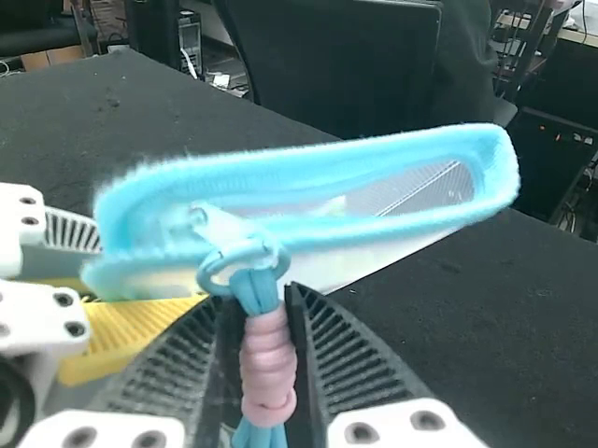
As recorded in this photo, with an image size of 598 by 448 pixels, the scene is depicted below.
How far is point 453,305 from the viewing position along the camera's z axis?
31.4 centimetres

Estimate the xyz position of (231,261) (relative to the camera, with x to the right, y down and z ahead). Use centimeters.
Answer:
(-1.6, 1.1, 10.8)

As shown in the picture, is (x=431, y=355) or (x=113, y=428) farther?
(x=431, y=355)

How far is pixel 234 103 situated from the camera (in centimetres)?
53.5

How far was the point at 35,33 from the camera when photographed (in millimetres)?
1622

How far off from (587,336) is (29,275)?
0.34 metres

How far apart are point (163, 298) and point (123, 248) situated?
0.079 ft

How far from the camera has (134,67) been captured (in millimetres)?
595

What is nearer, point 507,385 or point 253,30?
point 507,385

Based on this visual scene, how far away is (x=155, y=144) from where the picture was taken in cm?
45.3

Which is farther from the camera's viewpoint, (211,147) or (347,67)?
(347,67)

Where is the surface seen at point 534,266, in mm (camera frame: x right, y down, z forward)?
(200, 38, 350)

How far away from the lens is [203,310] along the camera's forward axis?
11.0 centimetres

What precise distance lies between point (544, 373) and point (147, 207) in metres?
0.28

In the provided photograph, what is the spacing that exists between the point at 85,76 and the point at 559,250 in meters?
0.59

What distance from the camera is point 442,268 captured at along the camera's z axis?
34.2cm

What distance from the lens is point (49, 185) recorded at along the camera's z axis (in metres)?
0.39
